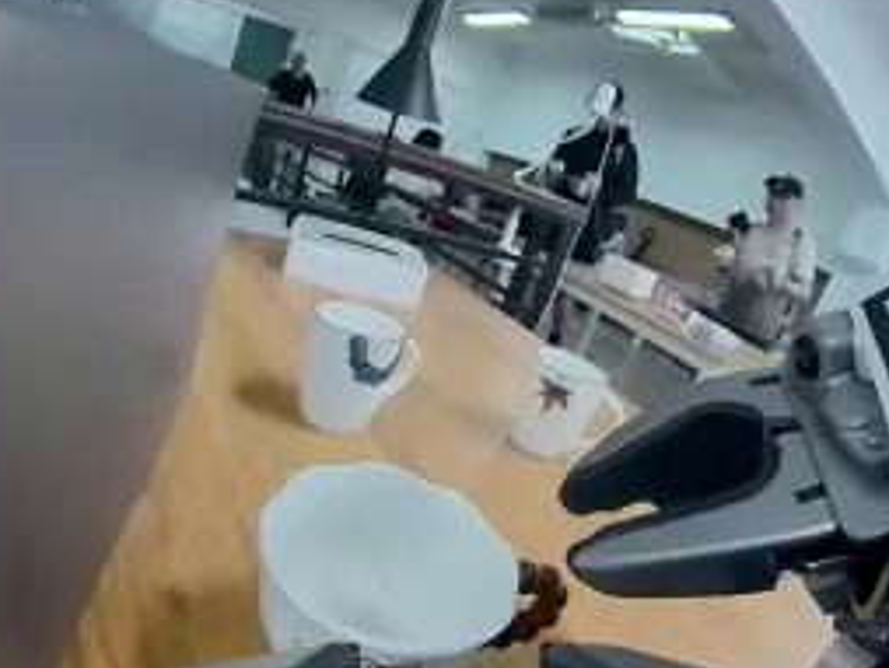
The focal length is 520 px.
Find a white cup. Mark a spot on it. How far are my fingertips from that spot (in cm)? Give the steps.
Where the fingertips would meet: at (486, 632), depth ~ 11.0 cm
White cup: at (358, 361), depth ~ 39.0 cm
Ahead = object depth - fingertip depth = 39.0 - 11.0 = 28.0 cm
Right of the fingertips ~ -7.6 cm
Down from the fingertips ~ -7.5 cm
Total distance = sqrt(ahead**2 + right**2 + down**2) = sqrt(28.0**2 + (-7.6)**2 + (-7.5)**2) = 30.0 cm
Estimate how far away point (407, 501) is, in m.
0.246
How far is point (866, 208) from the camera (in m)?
3.476
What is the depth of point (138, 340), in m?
0.213
